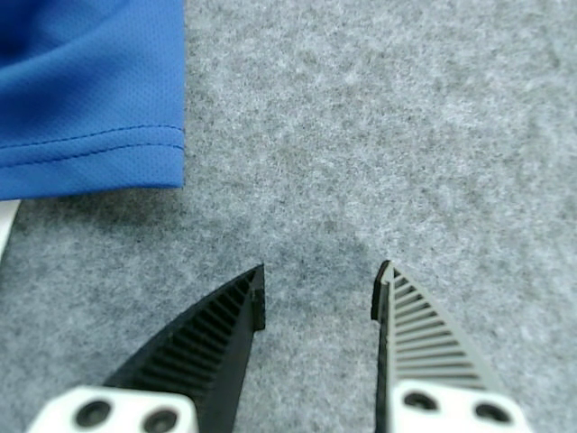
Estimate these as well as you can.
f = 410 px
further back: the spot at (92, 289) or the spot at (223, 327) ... The spot at (92, 289)
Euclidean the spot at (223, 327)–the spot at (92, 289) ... 6.0 cm
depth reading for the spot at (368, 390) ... 13.9 cm
